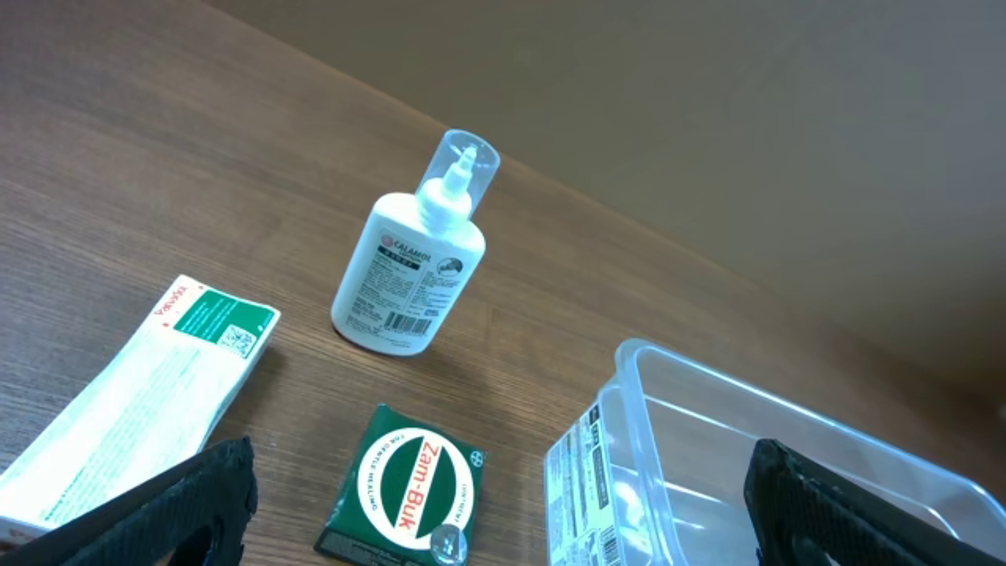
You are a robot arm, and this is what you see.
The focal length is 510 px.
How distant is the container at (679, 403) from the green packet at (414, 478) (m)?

0.151 m

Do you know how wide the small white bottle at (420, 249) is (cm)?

6.0 cm

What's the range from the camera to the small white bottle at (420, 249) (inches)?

10.2 in

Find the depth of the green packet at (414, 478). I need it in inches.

9.2 in

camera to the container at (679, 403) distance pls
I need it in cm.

28.6 cm

